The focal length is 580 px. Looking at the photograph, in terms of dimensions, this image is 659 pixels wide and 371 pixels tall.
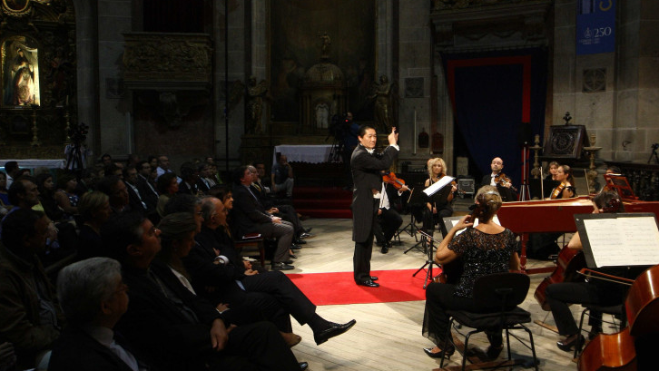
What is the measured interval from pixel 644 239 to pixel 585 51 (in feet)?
26.5

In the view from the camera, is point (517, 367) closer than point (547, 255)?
Yes

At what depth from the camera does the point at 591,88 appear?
10712 mm

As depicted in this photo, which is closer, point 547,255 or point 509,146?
point 547,255

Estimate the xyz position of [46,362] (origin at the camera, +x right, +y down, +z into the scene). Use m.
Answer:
(-1.40, 0.88, 2.94)

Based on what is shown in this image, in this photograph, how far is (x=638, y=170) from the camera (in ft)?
29.3

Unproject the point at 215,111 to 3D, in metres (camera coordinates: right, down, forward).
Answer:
(-2.62, -1.72, 13.41)

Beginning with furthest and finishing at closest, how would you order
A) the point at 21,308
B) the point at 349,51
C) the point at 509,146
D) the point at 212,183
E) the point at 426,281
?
the point at 349,51 → the point at 509,146 → the point at 212,183 → the point at 426,281 → the point at 21,308

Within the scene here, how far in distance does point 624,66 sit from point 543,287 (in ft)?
24.3

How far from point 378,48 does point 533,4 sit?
11.6 ft

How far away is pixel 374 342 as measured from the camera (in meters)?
4.62

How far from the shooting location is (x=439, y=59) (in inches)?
503

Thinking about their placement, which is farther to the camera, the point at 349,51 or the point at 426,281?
the point at 349,51

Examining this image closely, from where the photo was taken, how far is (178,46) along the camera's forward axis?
1254cm

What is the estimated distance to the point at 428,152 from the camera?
12855mm

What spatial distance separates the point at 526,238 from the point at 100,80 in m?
10.3

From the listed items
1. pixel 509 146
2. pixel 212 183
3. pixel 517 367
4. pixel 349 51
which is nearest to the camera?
pixel 517 367

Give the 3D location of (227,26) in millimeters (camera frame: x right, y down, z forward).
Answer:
(-2208, -3444, 12561)

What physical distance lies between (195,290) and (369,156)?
8.91 feet

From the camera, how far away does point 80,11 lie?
13.1m

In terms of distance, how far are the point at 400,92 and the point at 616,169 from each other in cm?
501

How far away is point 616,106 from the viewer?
1052cm

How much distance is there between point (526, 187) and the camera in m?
9.89
